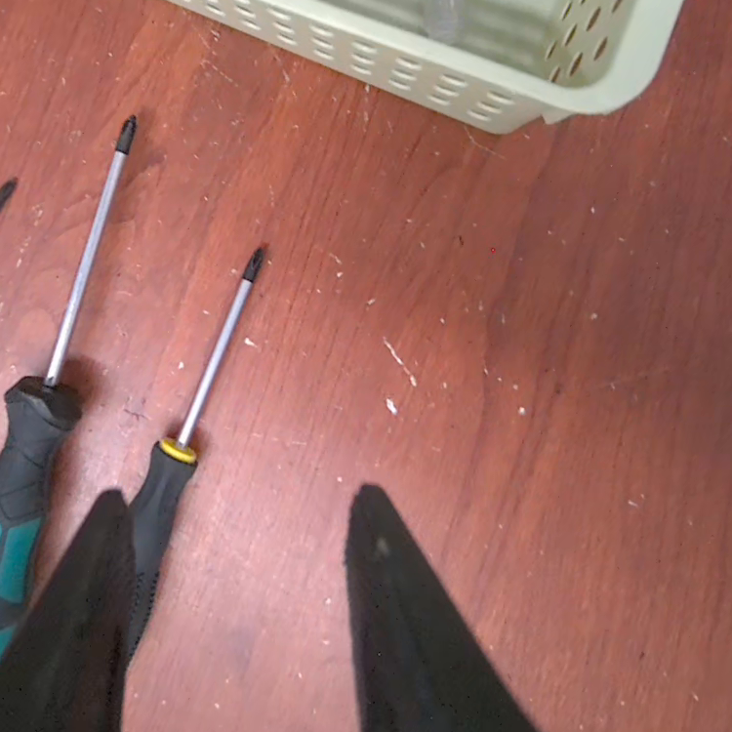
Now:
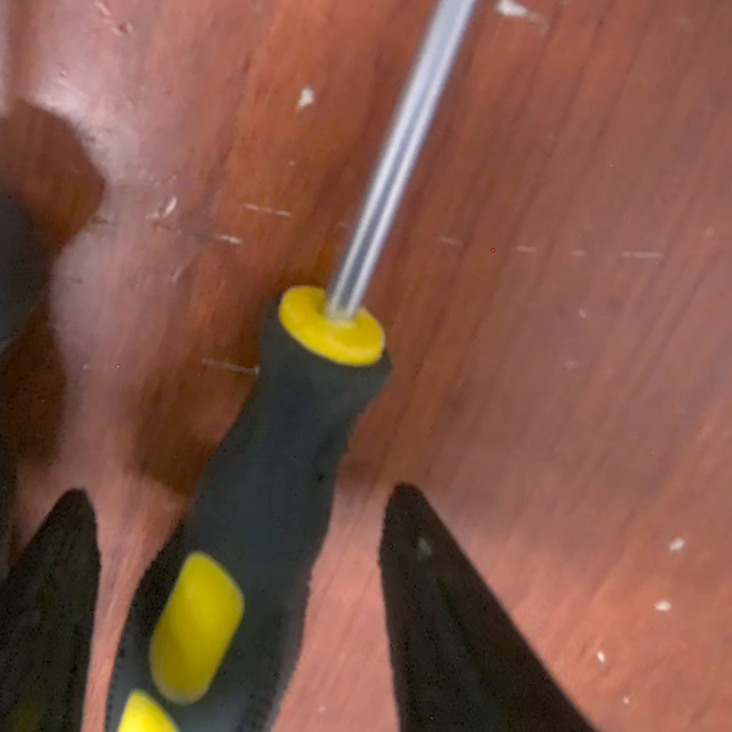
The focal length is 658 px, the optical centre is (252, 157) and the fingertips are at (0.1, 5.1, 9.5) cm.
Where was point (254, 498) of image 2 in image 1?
[140, 514]
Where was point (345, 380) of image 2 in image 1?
[181, 467]
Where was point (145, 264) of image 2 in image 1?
[117, 426]
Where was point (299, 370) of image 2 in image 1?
[164, 462]
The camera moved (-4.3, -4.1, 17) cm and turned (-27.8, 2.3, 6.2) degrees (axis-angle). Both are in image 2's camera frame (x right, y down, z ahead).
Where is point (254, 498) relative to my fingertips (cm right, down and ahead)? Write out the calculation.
Match in image 1: (140, 514)
Lens distortion: small, but non-square pixels can throw off triangulation
Estimated depth ~ 8.7 cm
Right of the camera ~ 0.0 cm
Down from the camera ~ 4.2 cm
Offset = (right, down, depth) - fingertips = (0.0, 4.2, 8.7) - (0.1, 5.1, 9.5) = (-0.1, -0.9, -0.8) cm
Would the fingertips close on that exact spot? maybe
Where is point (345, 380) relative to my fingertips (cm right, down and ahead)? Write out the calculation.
Match in image 1: (181, 467)
Lens distortion: small, but non-square pixels can throw off triangulation
Estimated depth ~ 8.5 cm
Right of the camera ~ 1.2 cm
Down from the camera ~ 2.7 cm
Offset = (right, down, depth) - fingertips = (1.2, 2.7, 8.5) - (0.1, 5.1, 9.5) = (1.1, -2.4, -1.0) cm
Would the fingertips close on that exact spot? no
